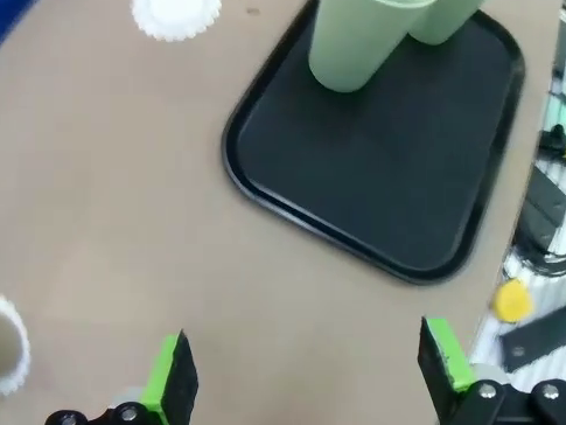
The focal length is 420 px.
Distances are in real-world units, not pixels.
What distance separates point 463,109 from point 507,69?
0.10m

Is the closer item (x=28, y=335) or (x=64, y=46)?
(x=28, y=335)

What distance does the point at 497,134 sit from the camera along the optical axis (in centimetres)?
41.7

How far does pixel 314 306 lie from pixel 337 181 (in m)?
0.12

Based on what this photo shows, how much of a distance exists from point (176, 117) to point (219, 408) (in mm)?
267

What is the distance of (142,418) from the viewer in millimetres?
92

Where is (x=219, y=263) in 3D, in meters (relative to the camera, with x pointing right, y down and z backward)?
(-0.055, 0.044, -0.366)

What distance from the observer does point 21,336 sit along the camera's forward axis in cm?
33.1

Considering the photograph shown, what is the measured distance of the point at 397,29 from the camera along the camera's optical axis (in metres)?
0.28

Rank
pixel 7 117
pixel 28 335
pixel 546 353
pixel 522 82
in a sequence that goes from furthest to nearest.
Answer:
pixel 546 353 > pixel 522 82 > pixel 7 117 > pixel 28 335

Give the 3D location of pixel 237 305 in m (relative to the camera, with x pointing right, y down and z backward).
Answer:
(-0.040, 0.081, -0.361)

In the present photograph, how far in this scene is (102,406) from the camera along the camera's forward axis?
0.33 meters

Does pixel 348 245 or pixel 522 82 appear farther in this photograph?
pixel 522 82

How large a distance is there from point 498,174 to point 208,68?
1.059ft

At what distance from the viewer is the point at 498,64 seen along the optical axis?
440mm

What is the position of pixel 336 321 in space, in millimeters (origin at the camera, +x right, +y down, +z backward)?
(47, 98, -368)

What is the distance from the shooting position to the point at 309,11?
411 mm

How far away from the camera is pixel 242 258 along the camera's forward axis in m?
0.37

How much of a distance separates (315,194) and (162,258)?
149 mm

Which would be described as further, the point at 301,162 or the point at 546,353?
the point at 546,353

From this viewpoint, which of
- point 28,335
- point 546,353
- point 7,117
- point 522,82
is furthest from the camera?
point 546,353

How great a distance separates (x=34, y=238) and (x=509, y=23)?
605 millimetres

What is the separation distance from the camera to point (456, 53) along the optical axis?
0.43m
